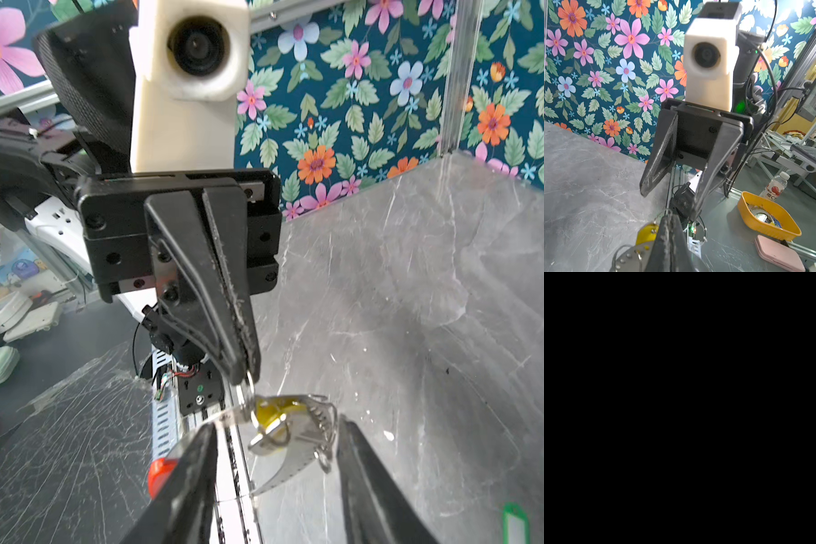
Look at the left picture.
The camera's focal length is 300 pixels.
Left or right: where is the green tag near (515, 518) relative to the jaws?
Right.
Tell me how much farther the gripper must advance to line up with the green tag near (515, 518). A rough figure will do.
11 centimeters.
up or down in the cam view to aim at the green tag near (515, 518)
Down.
